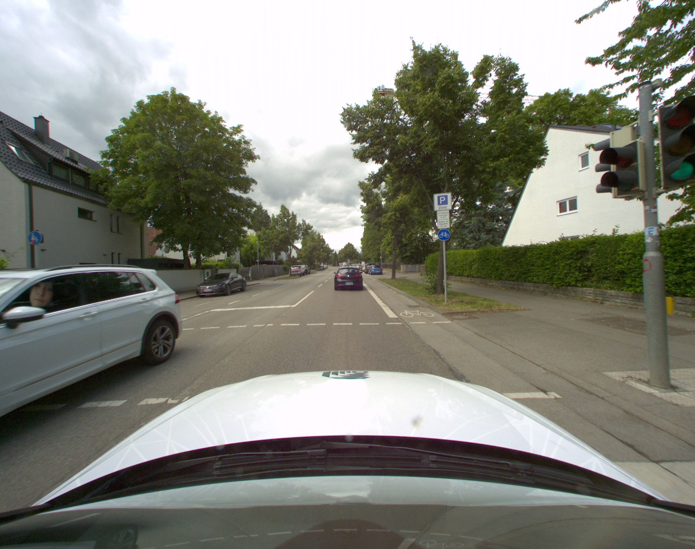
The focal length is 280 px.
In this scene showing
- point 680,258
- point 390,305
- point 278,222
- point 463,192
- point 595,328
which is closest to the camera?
point 595,328

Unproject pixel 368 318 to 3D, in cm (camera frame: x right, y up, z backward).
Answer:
(58, -121, -802)

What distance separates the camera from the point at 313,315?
339 inches

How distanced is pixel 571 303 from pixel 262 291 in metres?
15.6

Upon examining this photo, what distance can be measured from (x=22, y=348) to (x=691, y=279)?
11.4 metres

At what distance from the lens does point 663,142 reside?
308 centimetres

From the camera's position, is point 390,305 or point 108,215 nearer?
point 390,305

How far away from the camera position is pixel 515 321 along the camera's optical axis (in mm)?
6947

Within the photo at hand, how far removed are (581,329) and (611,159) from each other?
382cm

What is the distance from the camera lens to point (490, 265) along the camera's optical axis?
15.1m

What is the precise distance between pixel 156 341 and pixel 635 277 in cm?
1106

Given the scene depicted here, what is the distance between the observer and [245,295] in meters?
16.4

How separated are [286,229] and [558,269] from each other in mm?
35244

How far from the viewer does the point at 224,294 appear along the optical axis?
1786cm

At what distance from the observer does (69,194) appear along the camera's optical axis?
16031mm

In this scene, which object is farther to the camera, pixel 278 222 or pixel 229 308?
pixel 278 222

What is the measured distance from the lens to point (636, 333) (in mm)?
5600

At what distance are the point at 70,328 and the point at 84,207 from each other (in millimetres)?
20122

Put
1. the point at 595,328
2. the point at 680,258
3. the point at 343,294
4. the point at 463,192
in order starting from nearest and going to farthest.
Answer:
the point at 595,328, the point at 680,258, the point at 463,192, the point at 343,294

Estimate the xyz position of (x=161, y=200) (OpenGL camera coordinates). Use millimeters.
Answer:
(-13044, 5094, -19423)

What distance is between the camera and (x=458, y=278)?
1975cm

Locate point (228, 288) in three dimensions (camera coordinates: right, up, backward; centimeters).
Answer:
(-739, -81, -1755)

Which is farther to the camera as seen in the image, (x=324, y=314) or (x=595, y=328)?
(x=324, y=314)
